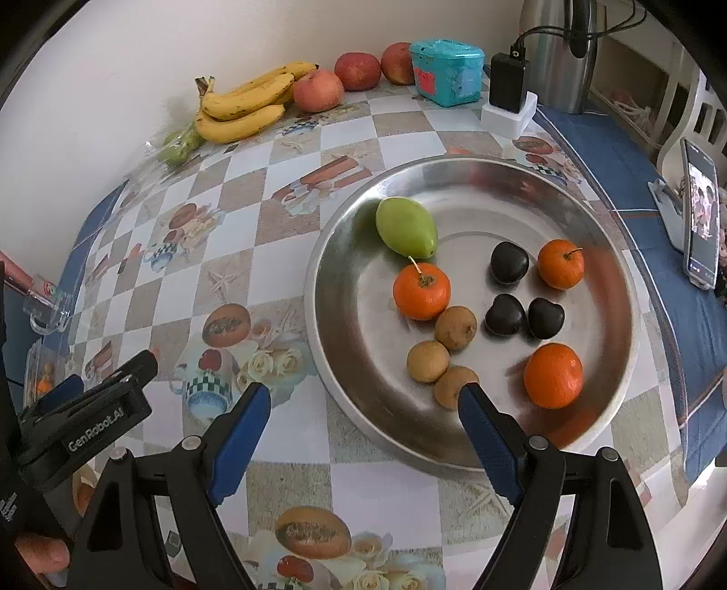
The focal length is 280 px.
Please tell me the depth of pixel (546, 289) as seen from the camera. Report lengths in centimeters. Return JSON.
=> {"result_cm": 17.0}
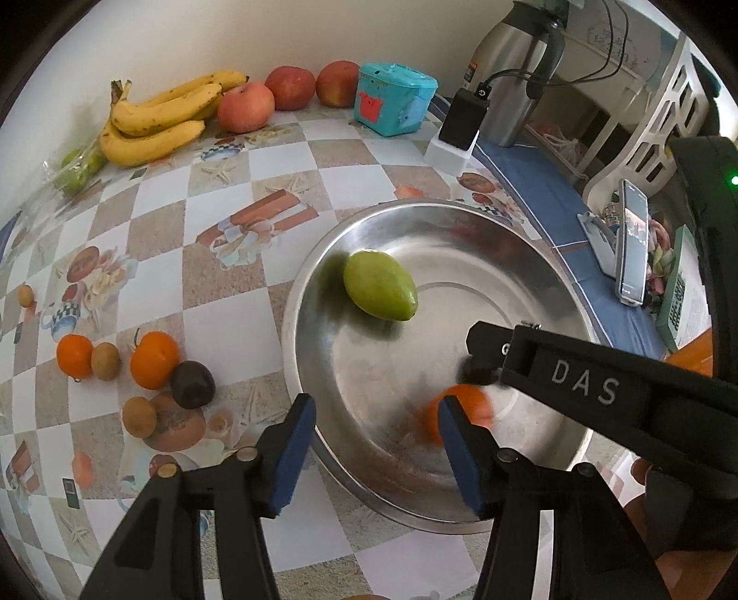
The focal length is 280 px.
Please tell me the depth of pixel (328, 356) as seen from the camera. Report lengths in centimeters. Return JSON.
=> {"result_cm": 16.8}
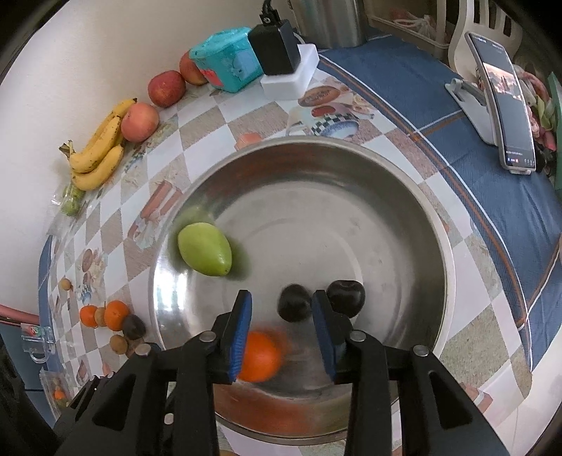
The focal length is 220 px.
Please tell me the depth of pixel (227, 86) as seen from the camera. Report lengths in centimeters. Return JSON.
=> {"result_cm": 23.9}
